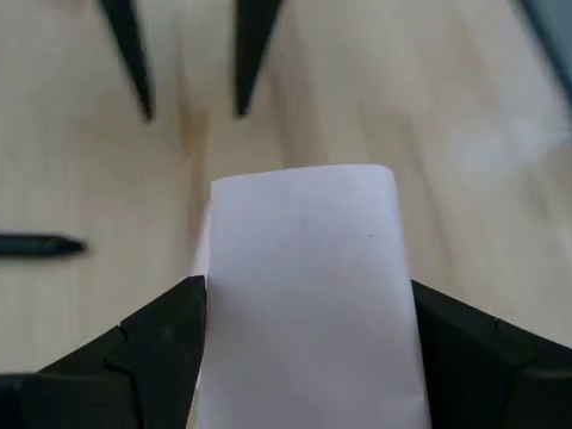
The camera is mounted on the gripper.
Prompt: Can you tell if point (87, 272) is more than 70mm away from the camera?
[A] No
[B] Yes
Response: [B]

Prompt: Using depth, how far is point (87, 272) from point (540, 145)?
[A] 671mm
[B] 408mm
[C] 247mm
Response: [C]

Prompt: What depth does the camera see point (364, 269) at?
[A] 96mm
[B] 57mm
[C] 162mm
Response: [A]

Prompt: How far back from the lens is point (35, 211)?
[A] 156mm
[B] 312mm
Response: [A]

